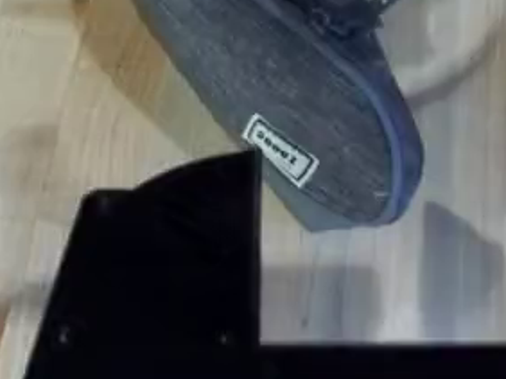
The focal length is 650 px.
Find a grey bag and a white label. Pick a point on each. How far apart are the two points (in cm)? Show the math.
Grey bag: pixel (295, 87), depth ≈ 27.7 cm
White label: pixel (291, 160), depth ≈ 29.9 cm
Offset across the image ≈ 3.3 cm
Depth offset = 29.9 − 27.7 = 2.2 cm
Total distance = √(offset across the image² + depth offset²) = √(3.3² + 2.2²) = 4.0 cm
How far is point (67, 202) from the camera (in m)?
0.323
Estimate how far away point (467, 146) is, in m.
0.352
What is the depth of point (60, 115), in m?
0.336
